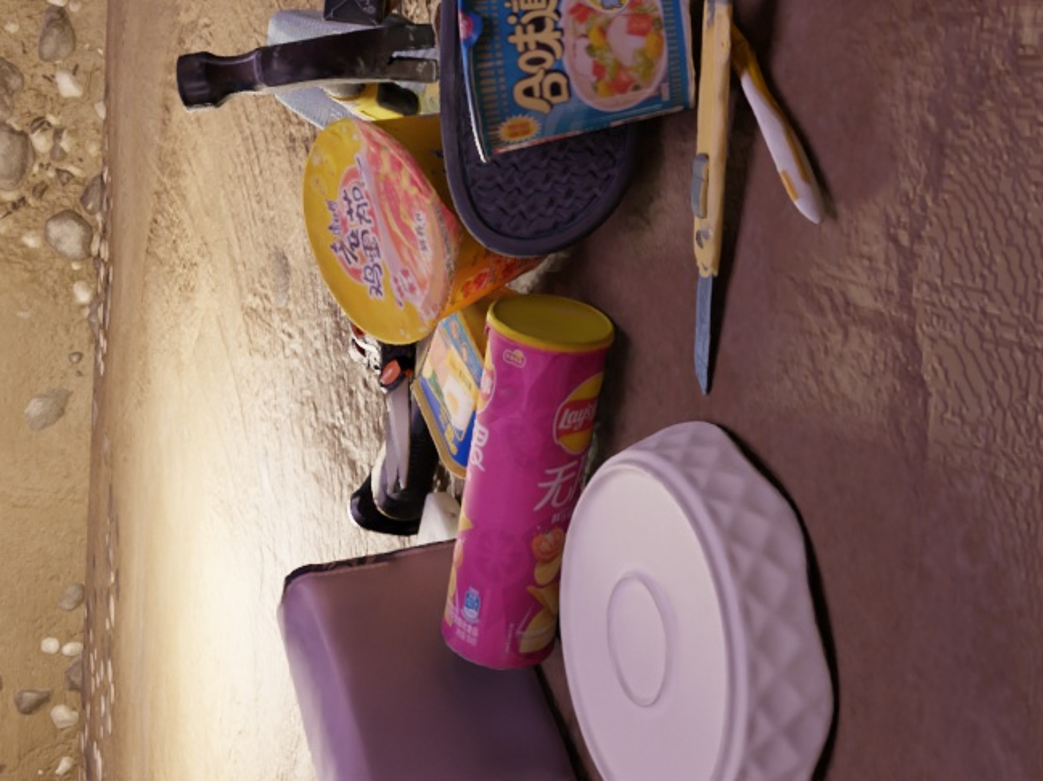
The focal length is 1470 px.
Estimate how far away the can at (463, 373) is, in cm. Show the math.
Edges: (504, 290), (458, 479)
Actual size parallel to the image plane ≈ 12.4 cm
Size in the image = √((504 - 458)² + (479 - 290)²) = 195 px
Depth = focal length × actual size / size in the image = 1470 × 12.4 / 195 = 93.5 cm
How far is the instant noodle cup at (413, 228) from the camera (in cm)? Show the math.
Edges: (325, 127), (460, 309)
Actual size parallel to the image plane ≈ 13.8 cm
Size in the image = √((460 - 325)² + (309 - 127)²) = 227 px
Depth = focal length × actual size / size in the image = 1470 × 13.8 / 227 = 89.4 cm
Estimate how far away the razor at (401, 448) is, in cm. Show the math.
Edges: (396, 345), (393, 536)
Actual size parallel to the image plane ≈ 13.8 cm
Size in the image = √((396 - 393)² + (536 - 345)²) = 191 px
Depth = focal length × actual size / size in the image = 1470 × 13.8 / 191 = 106.2 cm
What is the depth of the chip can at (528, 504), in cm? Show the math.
Edges: (553, 296), (499, 670)
Actual size parallel to the image plane ≈ 21.9 cm
Size in the image = √((553 - 499)² + (670 - 296)²) = 378 px
Depth = focal length × actual size / size in the image = 1470 × 21.9 / 378 = 85.2 cm
